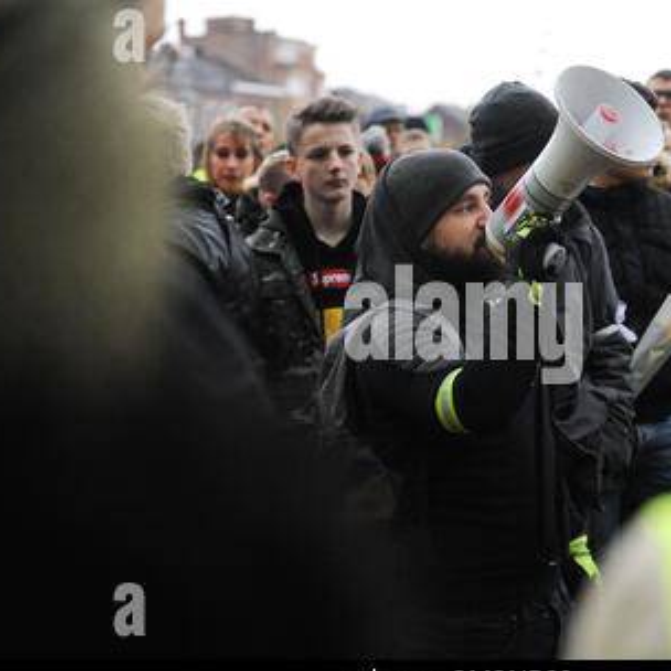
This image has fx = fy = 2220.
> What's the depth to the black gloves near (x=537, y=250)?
About 3.69 m.
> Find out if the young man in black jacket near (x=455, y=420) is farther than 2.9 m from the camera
Yes.
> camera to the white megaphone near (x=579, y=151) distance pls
I'd estimate 3.88 m.
